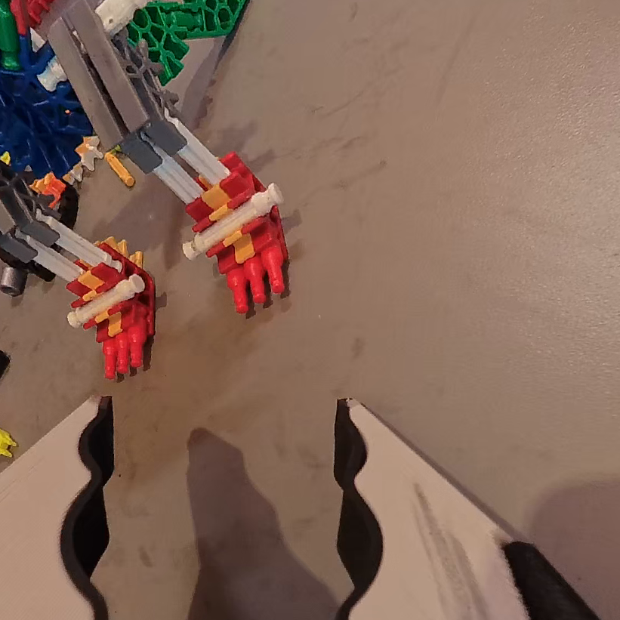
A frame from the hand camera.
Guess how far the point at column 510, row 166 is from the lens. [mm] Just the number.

168

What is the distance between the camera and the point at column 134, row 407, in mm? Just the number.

199

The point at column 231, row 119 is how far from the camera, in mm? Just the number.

237

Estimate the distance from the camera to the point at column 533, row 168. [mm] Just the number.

164

